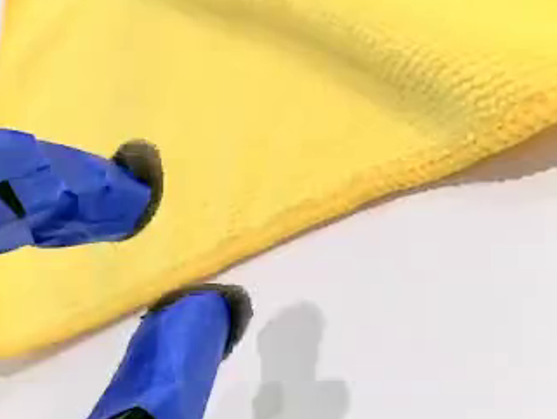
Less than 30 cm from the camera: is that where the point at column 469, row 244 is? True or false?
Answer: true
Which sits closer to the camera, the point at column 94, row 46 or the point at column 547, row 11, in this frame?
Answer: the point at column 547, row 11
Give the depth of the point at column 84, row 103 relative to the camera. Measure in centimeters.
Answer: 25.3 cm
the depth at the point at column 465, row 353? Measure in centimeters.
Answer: 13.8 cm
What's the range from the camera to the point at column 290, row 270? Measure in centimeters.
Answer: 17.3 cm
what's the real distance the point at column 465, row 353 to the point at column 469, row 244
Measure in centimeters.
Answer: 2.0 cm
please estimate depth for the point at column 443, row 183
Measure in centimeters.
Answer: 15.2 cm
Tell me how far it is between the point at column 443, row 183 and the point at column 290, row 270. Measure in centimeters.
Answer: 4.0 cm
